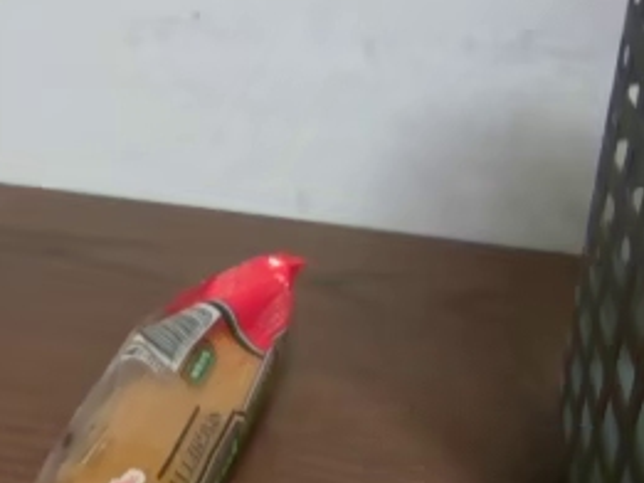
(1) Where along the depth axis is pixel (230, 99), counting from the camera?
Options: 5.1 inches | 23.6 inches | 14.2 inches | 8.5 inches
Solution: 23.6 inches
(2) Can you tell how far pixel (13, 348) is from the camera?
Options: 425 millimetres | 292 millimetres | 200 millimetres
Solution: 425 millimetres
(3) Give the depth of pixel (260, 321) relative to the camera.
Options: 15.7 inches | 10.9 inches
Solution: 15.7 inches
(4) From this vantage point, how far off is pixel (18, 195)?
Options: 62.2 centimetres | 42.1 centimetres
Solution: 62.2 centimetres
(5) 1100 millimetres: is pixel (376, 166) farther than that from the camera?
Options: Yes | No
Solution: No
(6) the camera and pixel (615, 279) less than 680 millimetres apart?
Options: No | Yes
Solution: Yes
